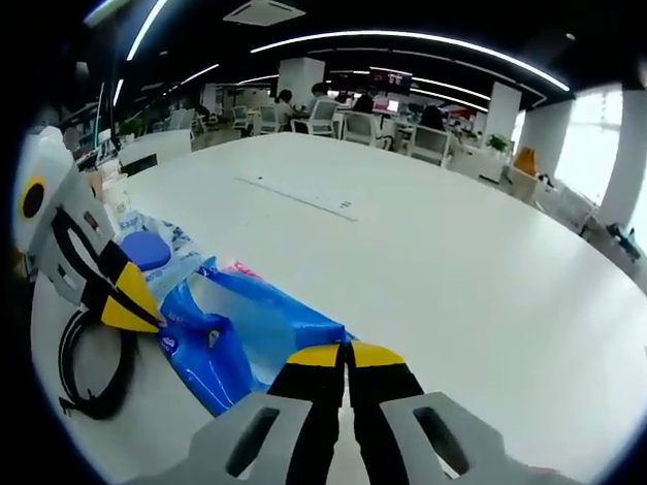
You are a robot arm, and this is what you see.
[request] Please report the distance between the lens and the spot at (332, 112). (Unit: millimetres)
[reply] 2383 mm from the camera.
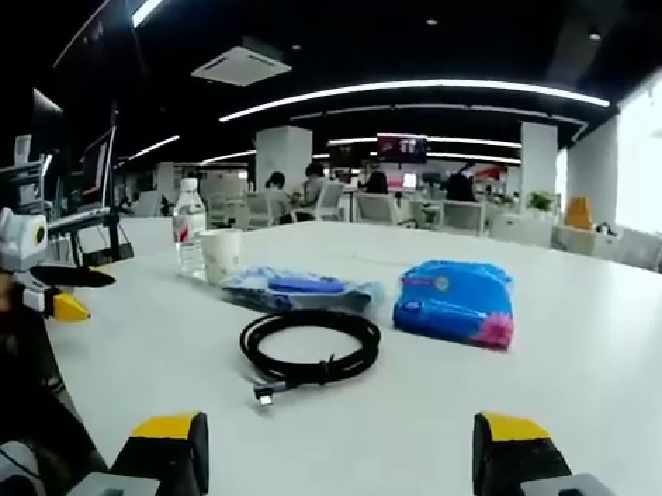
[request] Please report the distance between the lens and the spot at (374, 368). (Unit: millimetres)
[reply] 239 mm from the camera.
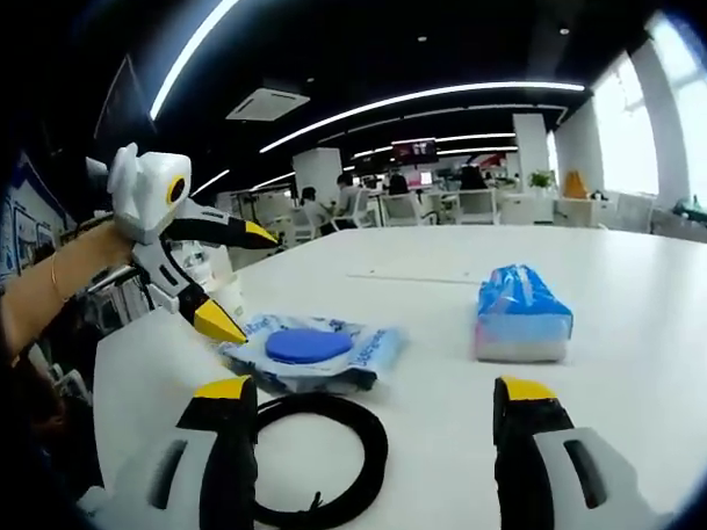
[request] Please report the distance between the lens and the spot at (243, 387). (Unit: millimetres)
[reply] 85 mm from the camera.
